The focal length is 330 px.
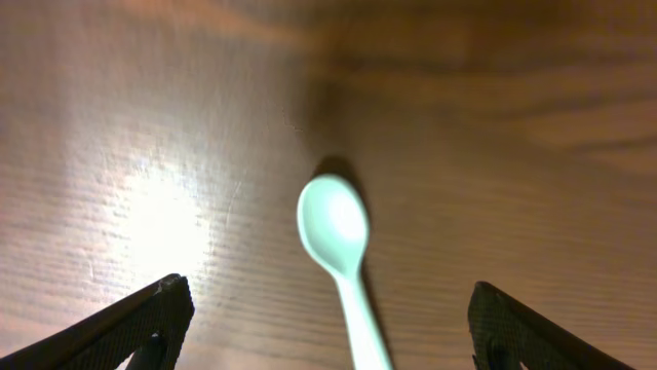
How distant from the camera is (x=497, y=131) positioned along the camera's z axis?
16.2 centimetres

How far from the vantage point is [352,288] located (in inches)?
7.13

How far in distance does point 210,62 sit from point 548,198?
0.597ft

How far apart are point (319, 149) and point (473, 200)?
3.36 inches

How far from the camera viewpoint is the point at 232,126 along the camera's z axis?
15.3 cm

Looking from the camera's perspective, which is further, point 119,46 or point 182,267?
point 182,267

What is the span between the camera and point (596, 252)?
19.1 centimetres

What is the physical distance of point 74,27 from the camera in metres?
0.135

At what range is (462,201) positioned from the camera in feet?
0.570

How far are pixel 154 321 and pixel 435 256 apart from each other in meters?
0.147

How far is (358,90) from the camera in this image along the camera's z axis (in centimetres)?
15.1

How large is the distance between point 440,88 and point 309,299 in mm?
130

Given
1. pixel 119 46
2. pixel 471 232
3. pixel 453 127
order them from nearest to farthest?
pixel 119 46 < pixel 453 127 < pixel 471 232

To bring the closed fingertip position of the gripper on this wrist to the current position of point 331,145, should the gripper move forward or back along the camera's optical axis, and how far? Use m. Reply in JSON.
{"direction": "forward", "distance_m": 0.064}

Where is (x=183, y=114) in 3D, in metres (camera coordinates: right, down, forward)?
(-0.064, -0.031, 0.149)

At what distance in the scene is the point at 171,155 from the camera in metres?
0.155

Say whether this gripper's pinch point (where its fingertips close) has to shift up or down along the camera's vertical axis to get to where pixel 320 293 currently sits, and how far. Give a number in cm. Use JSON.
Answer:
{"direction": "down", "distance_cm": 2.7}

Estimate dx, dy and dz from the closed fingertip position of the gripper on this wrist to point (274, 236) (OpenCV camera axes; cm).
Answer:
(-2.6, -0.7, 7.8)

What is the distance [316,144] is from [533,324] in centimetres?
11.2

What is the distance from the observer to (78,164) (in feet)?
0.504

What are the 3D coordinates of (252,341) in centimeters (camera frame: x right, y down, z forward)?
(-4.3, 9.3, 19.5)

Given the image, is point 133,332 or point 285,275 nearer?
point 133,332

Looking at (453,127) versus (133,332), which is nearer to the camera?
(133,332)

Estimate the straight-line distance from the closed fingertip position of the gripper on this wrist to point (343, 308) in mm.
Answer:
104

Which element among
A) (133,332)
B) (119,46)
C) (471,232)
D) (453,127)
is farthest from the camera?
(471,232)

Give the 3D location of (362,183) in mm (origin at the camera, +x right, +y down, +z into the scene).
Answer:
(19, 0, 166)

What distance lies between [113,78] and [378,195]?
0.132 metres
